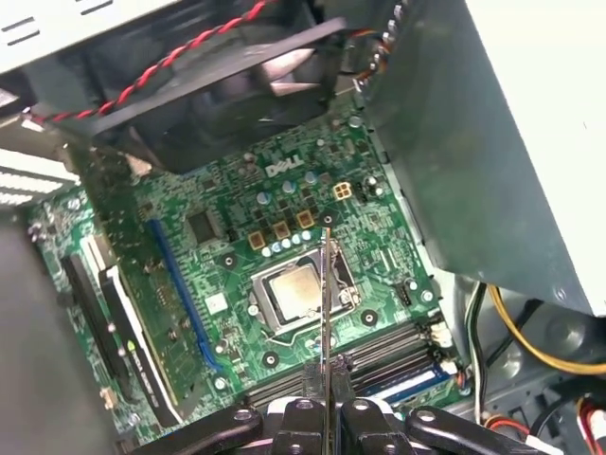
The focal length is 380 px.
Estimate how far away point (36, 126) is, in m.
0.17
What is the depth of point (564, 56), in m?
0.12
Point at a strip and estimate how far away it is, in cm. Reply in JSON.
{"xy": [154, 225], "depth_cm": 25.5}
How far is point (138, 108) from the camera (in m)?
0.12
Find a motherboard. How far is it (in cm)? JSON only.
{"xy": [186, 275], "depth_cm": 26.4}
